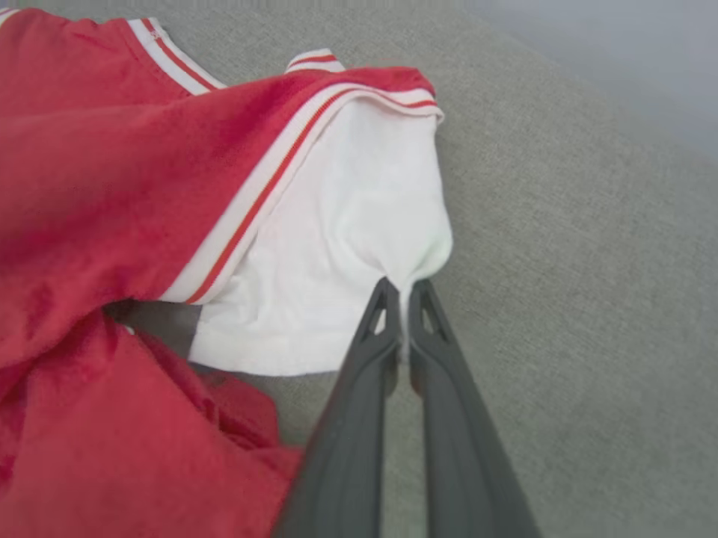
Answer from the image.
At what distance from the camera does the spot at pixel x=432, y=73 appear? (in centimetres) Roughly is fine. Use a full sentence.
=> The distance from the camera to the spot at pixel x=432, y=73 is 21 centimetres.
How far does the spot at pixel x=304, y=380 sit from the spot at pixel x=324, y=56? (in centimetres) Roughly is fine. Use a full sentence.
=> The Euclidean distance from the spot at pixel x=324, y=56 to the spot at pixel x=304, y=380 measures 18 centimetres.
For this photo, is the spot at pixel x=295, y=112 or the spot at pixel x=323, y=24 closer to the camera? Use a full sentence.
=> Out of the spot at pixel x=295, y=112 and the spot at pixel x=323, y=24, closest to the camera is the spot at pixel x=295, y=112.
Estimate depth: the spot at pixel x=304, y=380. (in centimetres) Roughly is fine. Use a full sentence.
=> Measured from the camera, the spot at pixel x=304, y=380 is 17 centimetres away.
Of the two, the spot at pixel x=289, y=269 and the spot at pixel x=324, y=56, which one is farther back? Use a full sentence.
=> In terms of distance to the camera, between the spot at pixel x=289, y=269 and the spot at pixel x=324, y=56 the larger belongs to the spot at pixel x=324, y=56.
From where this photo was taken, how far away is the spot at pixel x=293, y=108? (in centimetres) Roughly is fine. Use a full sentence.
=> The spot at pixel x=293, y=108 has a depth from the camera of 16 centimetres.
